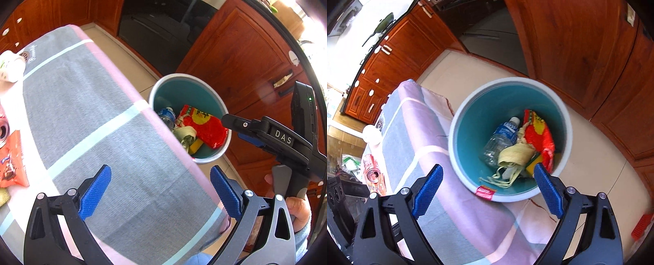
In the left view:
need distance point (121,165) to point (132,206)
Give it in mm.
~54 millimetres

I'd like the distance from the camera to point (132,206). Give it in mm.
~132 millimetres

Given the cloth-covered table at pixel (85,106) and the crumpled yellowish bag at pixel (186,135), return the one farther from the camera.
the crumpled yellowish bag

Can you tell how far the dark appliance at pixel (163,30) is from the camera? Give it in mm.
~490 millimetres

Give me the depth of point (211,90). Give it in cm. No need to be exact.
~33 centimetres

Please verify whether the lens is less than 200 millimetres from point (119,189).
yes

